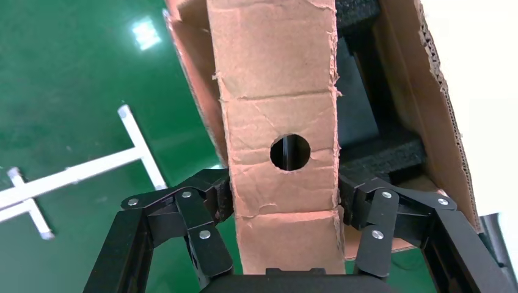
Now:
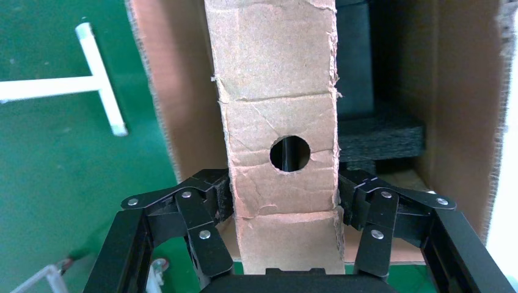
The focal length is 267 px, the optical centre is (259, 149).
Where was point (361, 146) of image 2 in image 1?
[374, 164]
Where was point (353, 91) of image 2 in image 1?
[359, 121]
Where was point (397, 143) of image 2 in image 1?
[402, 156]
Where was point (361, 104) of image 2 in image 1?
[368, 130]
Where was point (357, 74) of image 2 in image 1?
[359, 108]
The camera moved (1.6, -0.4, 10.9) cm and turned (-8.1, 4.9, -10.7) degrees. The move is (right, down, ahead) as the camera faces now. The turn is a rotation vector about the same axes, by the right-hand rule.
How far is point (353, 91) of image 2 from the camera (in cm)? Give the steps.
Match in image 1: (359, 121)
Lens distortion: small
With the camera's turn undone = (359, 121) rotated by (8.1, -4.9, 10.7) degrees = (342, 101)
Disparity in x = 342 - 353 = -11 px
Pixels from centre = 342 - 259 = 83 px
Depth = (focal length × move right - pixels from centre × move ahead) / disparity = (267 × 1.6 - 83 × 10.9) / (-11) = (427.2 - 904.7) / (-11) = -477.5 / (-11) = 43.4 cm
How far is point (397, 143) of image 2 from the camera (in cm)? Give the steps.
Match in image 1: (402, 156)
Lens distortion: small
With the camera's turn undone = (402, 156) rotated by (8.1, -4.9, 10.7) degrees = (374, 142)
Disparity in x = 374 - 397 = -23 px
Pixels from centre = 374 - 259 = 115 px
Depth = (focal length × move right - pixels from centre × move ahead) / disparity = (267 × 1.6 - 115 × 10.9) / (-23) = (427.2 - 1253.5) / (-23) = -826.3 / (-23) = 35.9 cm
